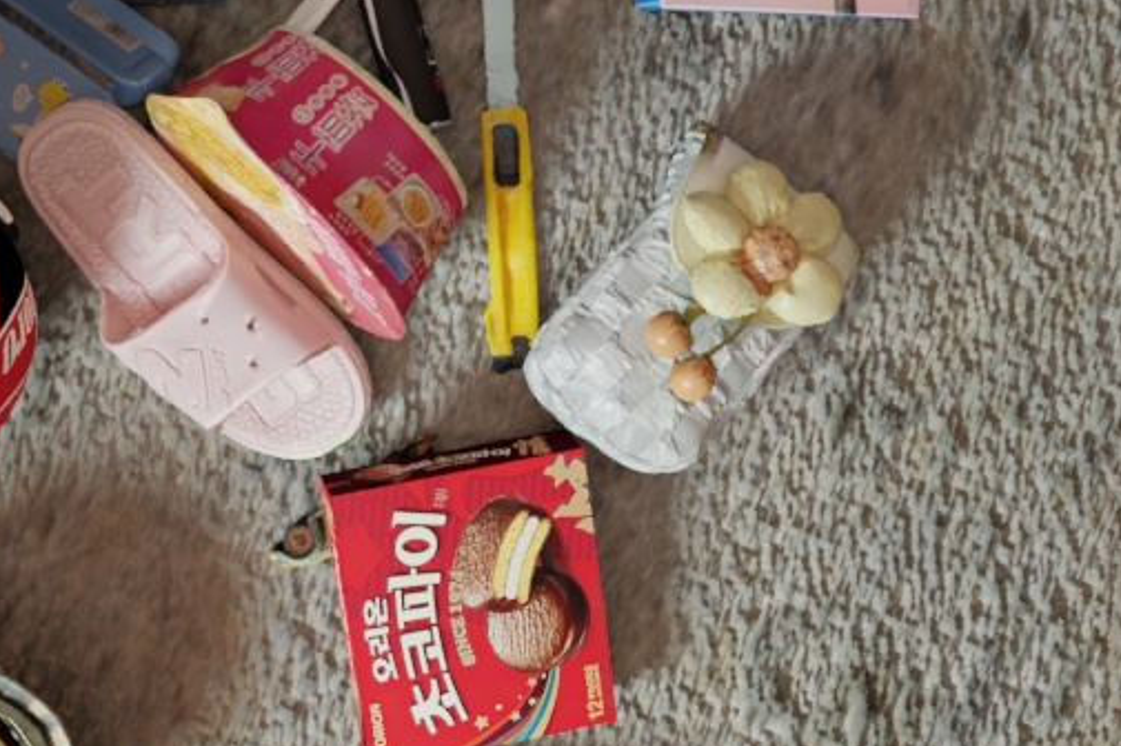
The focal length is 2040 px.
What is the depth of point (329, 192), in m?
1.010
